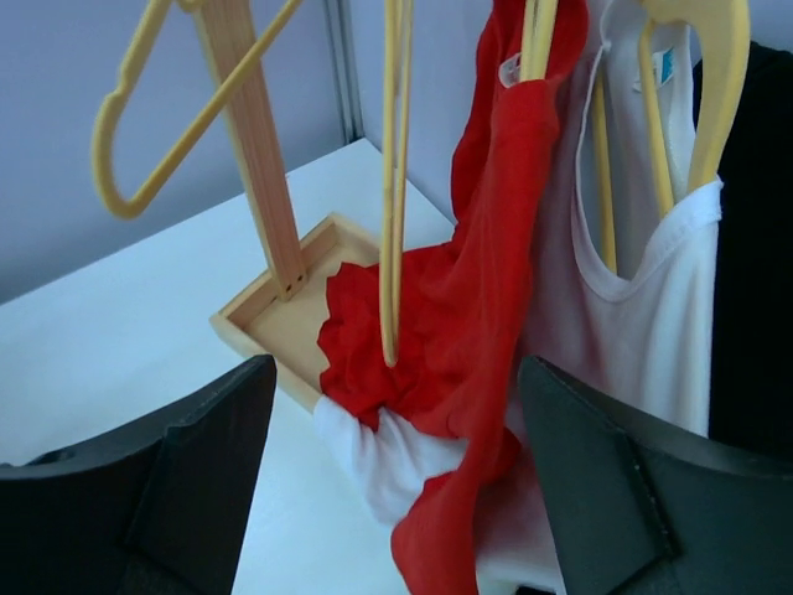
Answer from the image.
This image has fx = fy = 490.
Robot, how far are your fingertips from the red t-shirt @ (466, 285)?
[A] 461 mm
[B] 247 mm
[B]
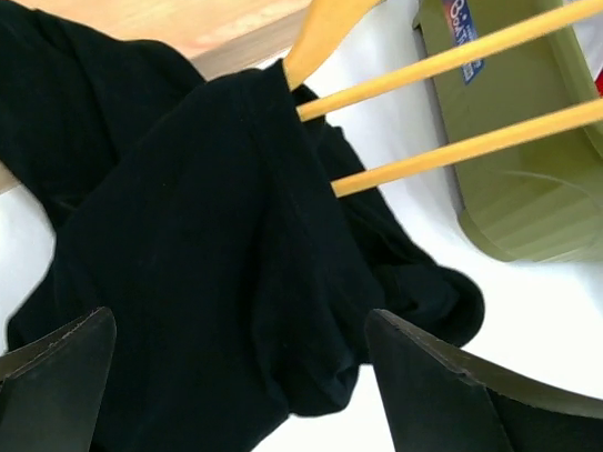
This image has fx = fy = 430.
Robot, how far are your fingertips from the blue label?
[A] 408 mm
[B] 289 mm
[A]
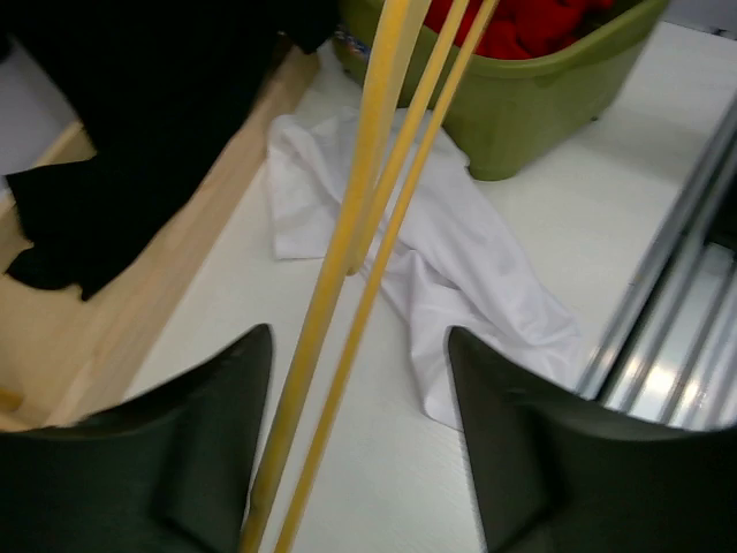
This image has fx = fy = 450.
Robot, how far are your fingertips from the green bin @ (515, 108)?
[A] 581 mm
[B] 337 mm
[B]
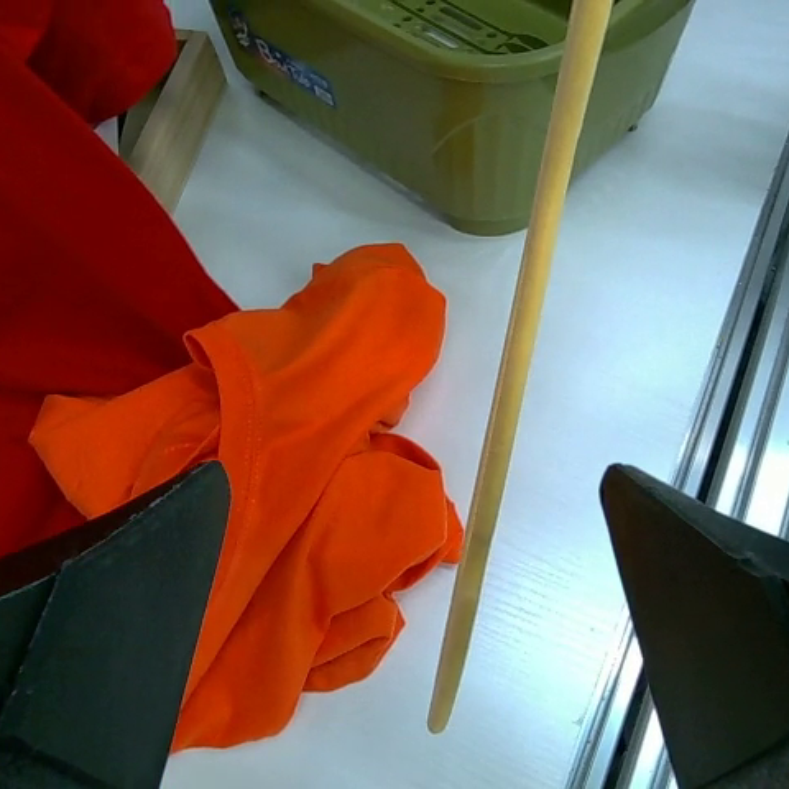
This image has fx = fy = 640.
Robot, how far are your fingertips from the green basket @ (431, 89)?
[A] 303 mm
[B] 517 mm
[A]
